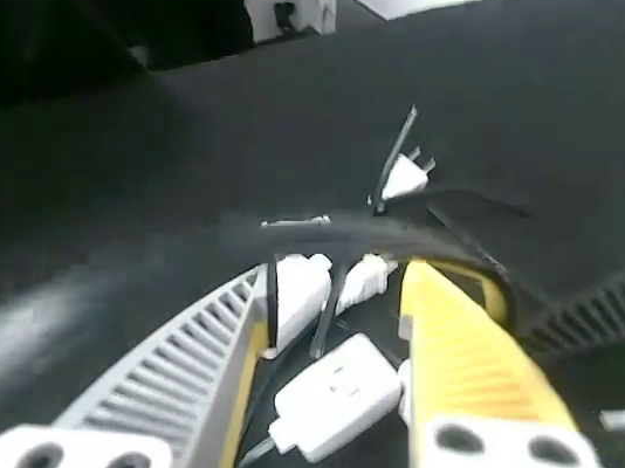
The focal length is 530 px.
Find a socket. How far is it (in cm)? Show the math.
Position in the image: (335, 393)
Endpoints: (274, 444), (387, 361)
Size in pixels = sqrt((387 - 274)^2 + (444 - 361)^2) = 140 px
True size ≈ 5.8 cm
Depth = focal length * true size / size in pixels = 530 * 5.8 / 140 = 22.0 cm
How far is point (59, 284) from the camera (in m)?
0.296
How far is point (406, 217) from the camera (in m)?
0.321
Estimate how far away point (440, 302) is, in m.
0.108
